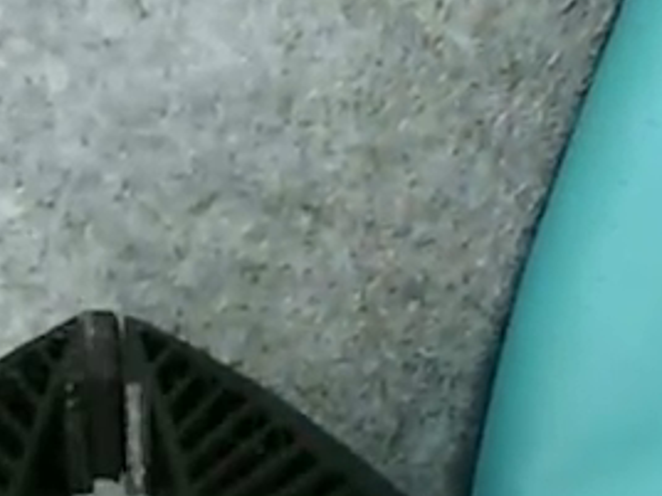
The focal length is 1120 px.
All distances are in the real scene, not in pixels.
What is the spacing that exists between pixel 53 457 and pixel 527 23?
0.246 ft

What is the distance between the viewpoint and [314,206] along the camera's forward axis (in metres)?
0.13

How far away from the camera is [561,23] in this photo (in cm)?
13.9

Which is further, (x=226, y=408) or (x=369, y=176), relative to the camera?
(x=369, y=176)

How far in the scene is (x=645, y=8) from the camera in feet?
0.46

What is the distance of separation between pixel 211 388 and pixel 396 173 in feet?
0.13

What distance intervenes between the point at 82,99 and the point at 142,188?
0.01 meters

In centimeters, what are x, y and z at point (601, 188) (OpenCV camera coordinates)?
(3.2, -0.7, 14.3)

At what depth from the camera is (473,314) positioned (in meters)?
0.14

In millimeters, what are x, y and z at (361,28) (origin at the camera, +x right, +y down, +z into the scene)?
(4, -26, 131)

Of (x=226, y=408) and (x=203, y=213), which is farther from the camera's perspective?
(x=203, y=213)

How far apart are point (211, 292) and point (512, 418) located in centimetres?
4.1

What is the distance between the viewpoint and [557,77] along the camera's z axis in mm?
140

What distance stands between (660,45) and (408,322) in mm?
44

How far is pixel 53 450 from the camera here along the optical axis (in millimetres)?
107

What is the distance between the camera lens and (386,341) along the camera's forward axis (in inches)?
5.57

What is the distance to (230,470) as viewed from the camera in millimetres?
100

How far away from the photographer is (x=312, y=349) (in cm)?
13.9

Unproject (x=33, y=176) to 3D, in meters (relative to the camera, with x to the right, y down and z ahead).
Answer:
(-0.033, -0.008, 0.123)

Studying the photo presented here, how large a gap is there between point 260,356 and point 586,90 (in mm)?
51
